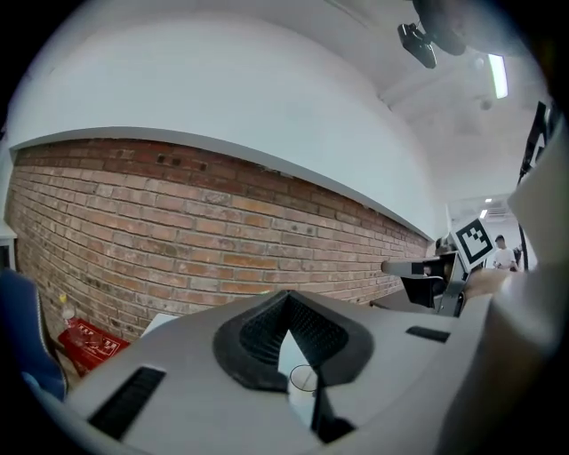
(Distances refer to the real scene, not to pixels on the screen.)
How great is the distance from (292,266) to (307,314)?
0.546 meters

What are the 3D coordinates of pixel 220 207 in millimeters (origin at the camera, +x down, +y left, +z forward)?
(-75, 249, 501)

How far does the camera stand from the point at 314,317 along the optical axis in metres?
0.075

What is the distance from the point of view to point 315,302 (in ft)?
0.280

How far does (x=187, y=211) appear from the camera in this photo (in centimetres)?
44.9

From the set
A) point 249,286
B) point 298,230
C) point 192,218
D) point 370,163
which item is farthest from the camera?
point 370,163

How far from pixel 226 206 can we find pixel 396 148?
1473mm

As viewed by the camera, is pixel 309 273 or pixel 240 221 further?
pixel 309 273

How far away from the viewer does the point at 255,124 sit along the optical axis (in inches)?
16.35

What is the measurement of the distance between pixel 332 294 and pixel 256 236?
553 mm

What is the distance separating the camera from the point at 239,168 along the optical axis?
1.740ft

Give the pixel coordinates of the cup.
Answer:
[303, 378]

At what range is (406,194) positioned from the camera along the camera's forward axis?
907 mm

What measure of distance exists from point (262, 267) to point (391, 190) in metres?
0.972

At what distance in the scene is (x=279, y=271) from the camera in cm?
58.5

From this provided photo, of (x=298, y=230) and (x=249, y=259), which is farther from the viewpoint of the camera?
(x=298, y=230)

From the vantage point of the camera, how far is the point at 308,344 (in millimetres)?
77

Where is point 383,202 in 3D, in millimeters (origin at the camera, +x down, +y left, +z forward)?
(-151, -619, 715)
